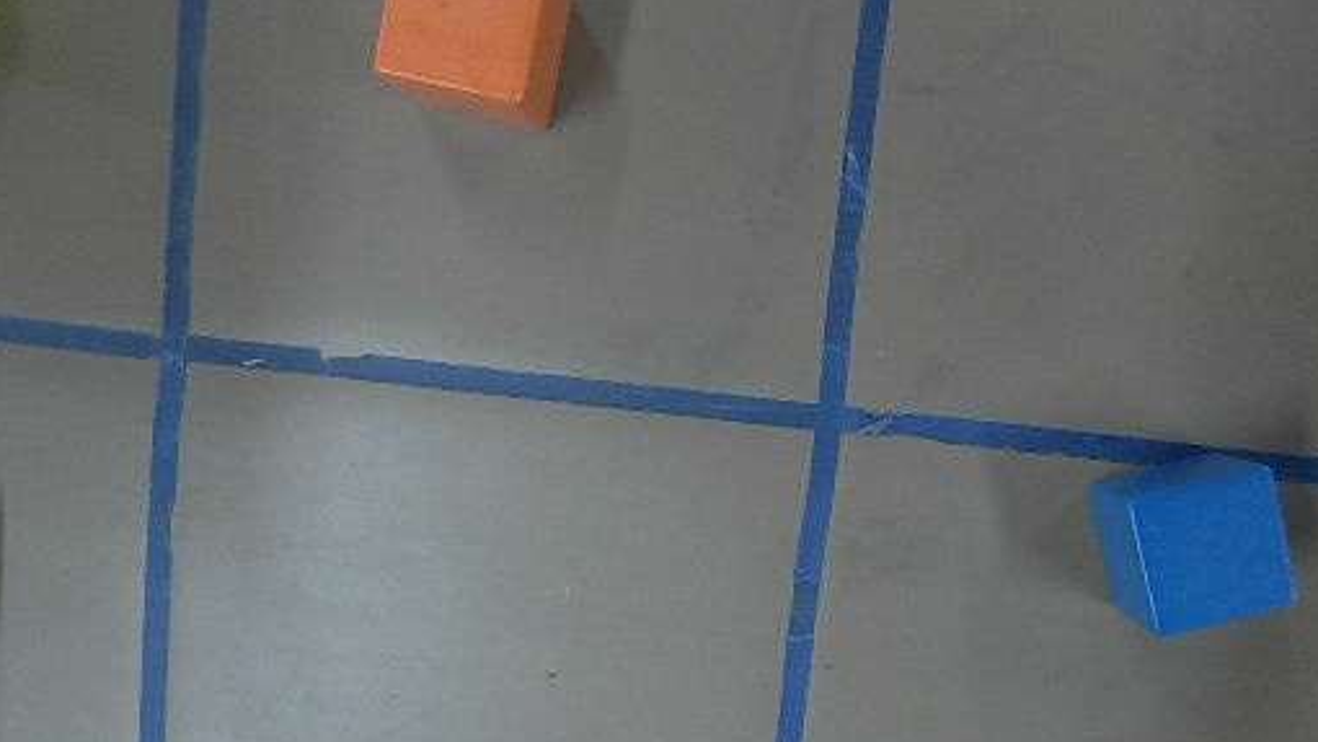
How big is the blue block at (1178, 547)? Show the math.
Physical size: about 6.0 cm
Endpoints: (1108, 564), (1282, 523)
Size in the image = sqrt((1282 - 1108)^2 + (564 - 523)^2) = 179 px
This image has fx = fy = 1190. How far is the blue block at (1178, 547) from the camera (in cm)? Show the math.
Distance = focal length * physical size / size in the image = 1190 * 6.0 / 179 = 39.9 cm
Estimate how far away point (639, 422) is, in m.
0.44
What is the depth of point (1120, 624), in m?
0.45
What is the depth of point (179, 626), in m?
0.46
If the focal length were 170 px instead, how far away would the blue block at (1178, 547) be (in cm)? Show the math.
Distance = focal length * physical size / size in the image = 170 * 6.0 / 179 = 5.7 cm
